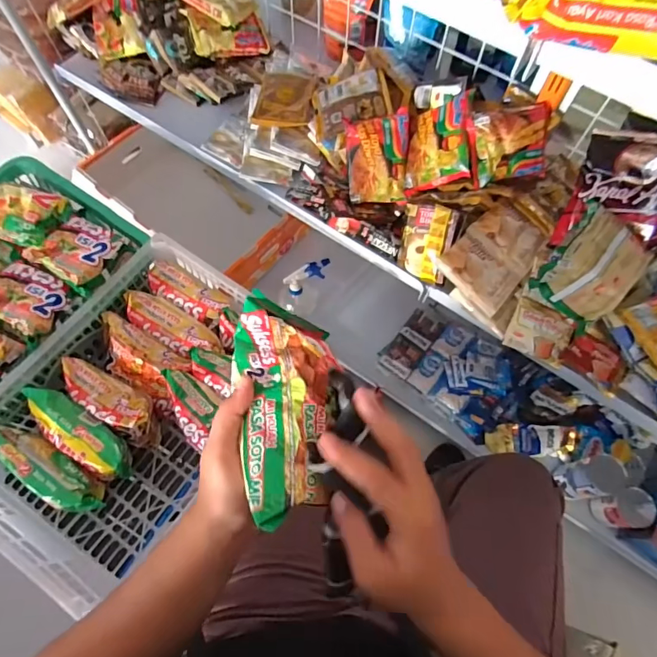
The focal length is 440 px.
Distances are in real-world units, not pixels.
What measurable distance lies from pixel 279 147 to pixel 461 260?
362mm

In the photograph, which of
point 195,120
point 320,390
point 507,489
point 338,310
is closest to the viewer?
point 320,390

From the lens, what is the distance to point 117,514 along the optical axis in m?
0.653

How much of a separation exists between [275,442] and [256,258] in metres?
0.797

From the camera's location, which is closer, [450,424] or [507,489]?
[507,489]

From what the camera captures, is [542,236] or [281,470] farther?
[542,236]

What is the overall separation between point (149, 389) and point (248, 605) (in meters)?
0.350

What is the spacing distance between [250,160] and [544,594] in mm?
755

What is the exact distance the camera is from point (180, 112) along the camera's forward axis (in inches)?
34.57

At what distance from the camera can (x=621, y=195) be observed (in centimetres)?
62.5

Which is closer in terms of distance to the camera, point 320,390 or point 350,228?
point 320,390

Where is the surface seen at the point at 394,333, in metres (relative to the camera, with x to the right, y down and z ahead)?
(0.159, 0.012, 1.067)

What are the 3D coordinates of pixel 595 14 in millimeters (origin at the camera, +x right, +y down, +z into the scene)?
(173, -203, 293)

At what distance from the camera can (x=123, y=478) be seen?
0.671 m

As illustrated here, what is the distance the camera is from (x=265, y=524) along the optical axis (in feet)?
0.881

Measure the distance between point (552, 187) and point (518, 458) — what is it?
1.390 feet

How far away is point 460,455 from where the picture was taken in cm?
102.2

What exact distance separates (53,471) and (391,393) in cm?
68.4

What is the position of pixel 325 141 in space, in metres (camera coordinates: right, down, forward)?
(-0.005, -0.315, 0.758)

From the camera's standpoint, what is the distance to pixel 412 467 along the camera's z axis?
0.981 ft

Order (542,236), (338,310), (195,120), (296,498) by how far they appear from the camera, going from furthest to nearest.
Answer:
(338,310), (195,120), (542,236), (296,498)

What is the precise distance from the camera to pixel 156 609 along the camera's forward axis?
11.71 inches

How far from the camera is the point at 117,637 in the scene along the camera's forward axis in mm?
287
